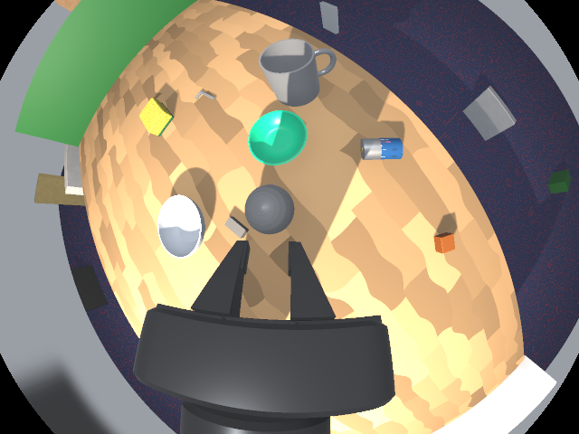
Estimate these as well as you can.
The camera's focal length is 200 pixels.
which is deeper pixel x=479, y=175 or the mug at pixel x=298, y=80
Options: pixel x=479, y=175 | the mug at pixel x=298, y=80
pixel x=479, y=175
which is deeper the ball at pixel x=269, y=209 or the bowl at pixel x=277, y=137
Options: the bowl | the ball
the bowl
which is deeper the hex key at pixel x=204, y=94 or the battery at pixel x=381, y=148
Options: the battery | the hex key
the hex key
which is deeper pixel x=212, y=260 or pixel x=120, y=257
Options: pixel x=212, y=260 | pixel x=120, y=257
pixel x=120, y=257
which is deeper pixel x=174, y=162 or pixel x=455, y=268
Options: pixel x=174, y=162 | pixel x=455, y=268
pixel x=174, y=162
